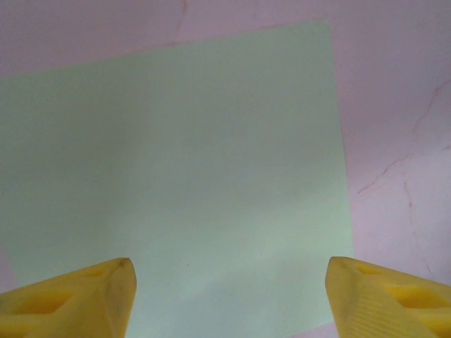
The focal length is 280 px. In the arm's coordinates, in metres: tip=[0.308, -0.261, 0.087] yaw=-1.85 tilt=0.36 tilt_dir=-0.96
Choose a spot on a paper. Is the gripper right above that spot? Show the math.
Paper: at (190, 161)
Going straight down, the gripper lands at: (201, 209)
Gap right in the image ≈ -0.006 m
Gap up in the image ≈ 0.028 m
Image right, in the arm's axes = (cos(yaw), sin(yaw)) = (cos(-1.85), sin(-1.85)) = (-0.276, -0.961)
Image up, in the arm's axes = (-sin(yaw), cos(yaw)) = (0.961, -0.276)
Move = gap right × image right + gap up × image up = -0.006 × (-0.276, -0.961) + 0.028 × (0.961, -0.276) = (0.029, -0.002) m
New position = tip + move = (0.308, -0.261) + (0.029, -0.002) = (0.337, -0.263) m
Length of the move = √(0.029² + (-0.002)²) = 0.029 m
Lined up (within 0.02 m)? 0.029 ≥ 0.02, so no
